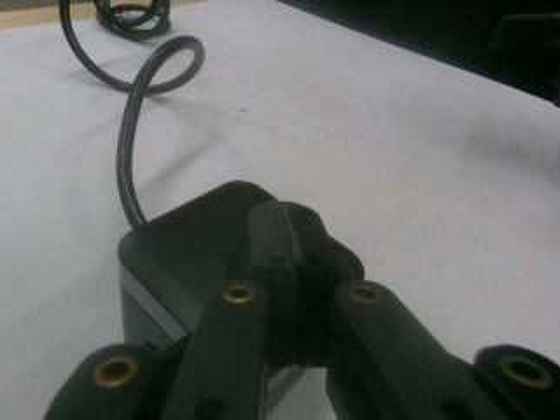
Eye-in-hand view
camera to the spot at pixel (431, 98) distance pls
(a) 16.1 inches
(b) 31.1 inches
(a) 16.1 inches
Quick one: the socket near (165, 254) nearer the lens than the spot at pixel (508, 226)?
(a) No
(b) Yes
(b) Yes
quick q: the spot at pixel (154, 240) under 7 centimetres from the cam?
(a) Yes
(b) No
(b) No
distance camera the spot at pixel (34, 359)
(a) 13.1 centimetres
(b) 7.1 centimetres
(a) 13.1 centimetres
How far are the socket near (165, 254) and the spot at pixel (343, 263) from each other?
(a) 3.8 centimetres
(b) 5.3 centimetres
(b) 5.3 centimetres
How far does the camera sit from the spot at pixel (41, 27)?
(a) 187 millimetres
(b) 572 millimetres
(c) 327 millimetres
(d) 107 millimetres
(c) 327 millimetres
